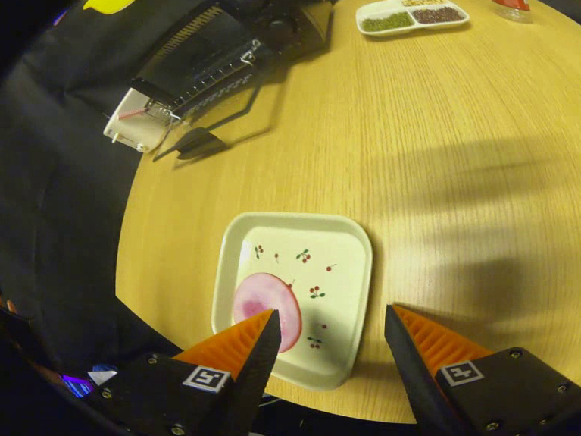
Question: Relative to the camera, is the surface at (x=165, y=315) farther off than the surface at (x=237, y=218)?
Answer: Yes

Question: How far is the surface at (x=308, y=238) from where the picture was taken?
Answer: 0.193 m

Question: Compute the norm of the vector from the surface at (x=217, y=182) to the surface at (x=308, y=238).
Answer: 0.169 m

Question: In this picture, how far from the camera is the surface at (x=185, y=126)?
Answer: 0.417 m

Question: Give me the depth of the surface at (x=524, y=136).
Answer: 0.102 m

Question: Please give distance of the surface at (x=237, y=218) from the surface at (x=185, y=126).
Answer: 0.323 m

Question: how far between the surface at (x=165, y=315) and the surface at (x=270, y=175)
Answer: 0.291 m

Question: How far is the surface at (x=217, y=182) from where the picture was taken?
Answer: 0.300 m

